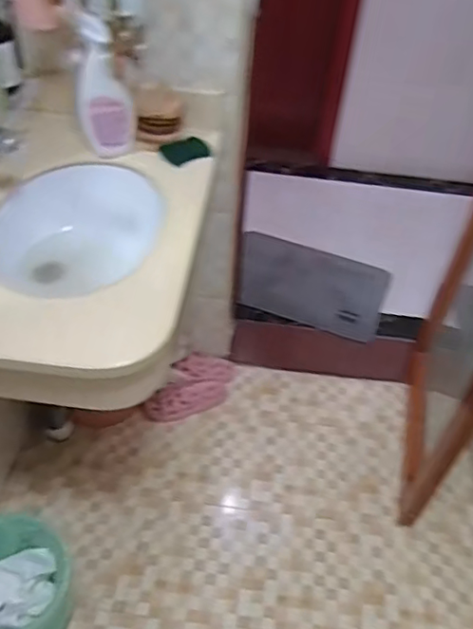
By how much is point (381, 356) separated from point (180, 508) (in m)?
0.839

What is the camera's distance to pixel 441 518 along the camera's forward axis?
148.6 cm

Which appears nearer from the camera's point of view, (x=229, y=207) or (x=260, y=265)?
(x=229, y=207)

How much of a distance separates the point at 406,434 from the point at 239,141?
94.1 centimetres

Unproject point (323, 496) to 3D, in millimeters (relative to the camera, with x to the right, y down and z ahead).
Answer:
(236, 495, 1545)

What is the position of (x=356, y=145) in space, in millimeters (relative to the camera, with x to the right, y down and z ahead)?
(477, -667, 2341)

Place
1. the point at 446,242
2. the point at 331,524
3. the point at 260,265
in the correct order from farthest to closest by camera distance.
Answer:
1. the point at 260,265
2. the point at 446,242
3. the point at 331,524

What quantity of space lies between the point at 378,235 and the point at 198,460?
39.31 inches

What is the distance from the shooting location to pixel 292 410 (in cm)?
173.7

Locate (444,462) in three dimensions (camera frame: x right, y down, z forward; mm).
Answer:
(464, 330, 1268)

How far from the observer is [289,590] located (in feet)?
4.462

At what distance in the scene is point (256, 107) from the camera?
239.7 centimetres

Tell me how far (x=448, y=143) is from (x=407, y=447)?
49.62 inches

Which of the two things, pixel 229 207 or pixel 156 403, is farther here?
pixel 156 403

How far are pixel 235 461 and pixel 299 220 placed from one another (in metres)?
0.921

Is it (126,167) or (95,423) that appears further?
(95,423)

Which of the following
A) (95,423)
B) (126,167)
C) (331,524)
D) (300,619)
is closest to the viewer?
(126,167)

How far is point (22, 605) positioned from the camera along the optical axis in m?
1.201

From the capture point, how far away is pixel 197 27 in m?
1.078

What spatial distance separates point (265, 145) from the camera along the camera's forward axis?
2.508 m

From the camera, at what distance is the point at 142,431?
166.1 centimetres

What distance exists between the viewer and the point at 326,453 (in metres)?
1.641

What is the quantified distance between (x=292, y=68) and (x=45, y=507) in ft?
5.653
